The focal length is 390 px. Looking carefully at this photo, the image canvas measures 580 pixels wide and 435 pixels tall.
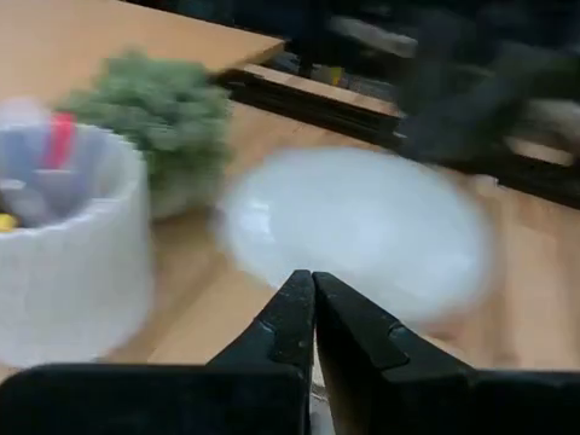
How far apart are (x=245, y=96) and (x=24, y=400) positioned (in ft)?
2.019

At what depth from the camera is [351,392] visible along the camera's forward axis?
0.230 ft

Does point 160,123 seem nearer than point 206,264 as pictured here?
Yes

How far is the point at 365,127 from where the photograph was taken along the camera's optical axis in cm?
56.8

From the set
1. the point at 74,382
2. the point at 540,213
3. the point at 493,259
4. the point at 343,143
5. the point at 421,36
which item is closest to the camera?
the point at 74,382

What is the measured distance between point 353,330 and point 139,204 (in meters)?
0.186

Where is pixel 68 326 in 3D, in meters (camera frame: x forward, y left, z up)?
(0.215, 0.127, -0.063)

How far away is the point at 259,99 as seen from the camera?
603mm

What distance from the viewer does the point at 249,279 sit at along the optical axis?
0.328 metres

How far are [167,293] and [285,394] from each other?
292 mm

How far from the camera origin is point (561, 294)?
369mm

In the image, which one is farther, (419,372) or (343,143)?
(343,143)

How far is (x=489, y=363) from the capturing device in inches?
11.71

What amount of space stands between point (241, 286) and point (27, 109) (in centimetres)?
42.3

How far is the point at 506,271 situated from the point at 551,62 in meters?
0.258

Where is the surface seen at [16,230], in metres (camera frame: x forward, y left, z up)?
(0.170, 0.125, -0.006)

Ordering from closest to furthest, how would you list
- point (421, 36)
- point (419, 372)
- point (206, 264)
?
point (419, 372)
point (421, 36)
point (206, 264)

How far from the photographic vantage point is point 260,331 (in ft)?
0.226

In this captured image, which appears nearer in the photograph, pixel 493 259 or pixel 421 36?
pixel 421 36

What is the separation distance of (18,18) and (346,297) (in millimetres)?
1095

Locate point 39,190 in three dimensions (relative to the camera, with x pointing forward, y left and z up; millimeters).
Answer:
(238, 159, 17)

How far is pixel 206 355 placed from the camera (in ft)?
0.877

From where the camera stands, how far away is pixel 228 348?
63 millimetres
